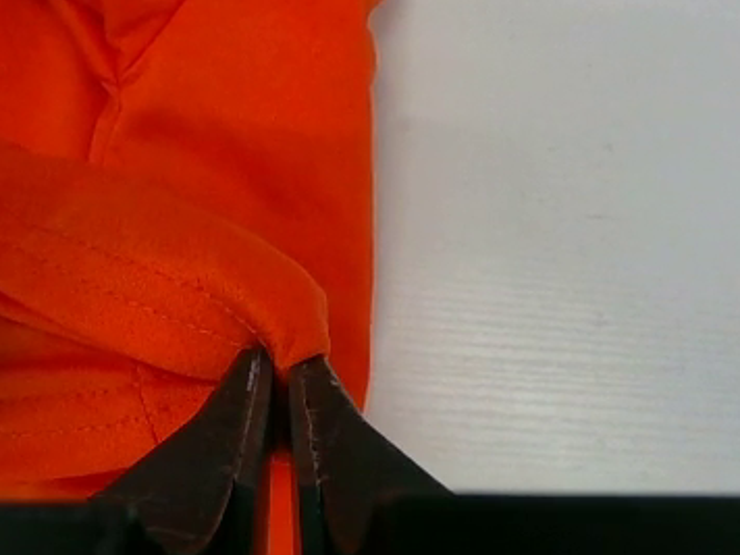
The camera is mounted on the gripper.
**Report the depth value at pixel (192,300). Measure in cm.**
14.1 centimeters

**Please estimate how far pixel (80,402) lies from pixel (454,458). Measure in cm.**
14.0 centimeters

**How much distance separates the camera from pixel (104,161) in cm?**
22.9 centimeters

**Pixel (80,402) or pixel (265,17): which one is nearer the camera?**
Pixel (80,402)

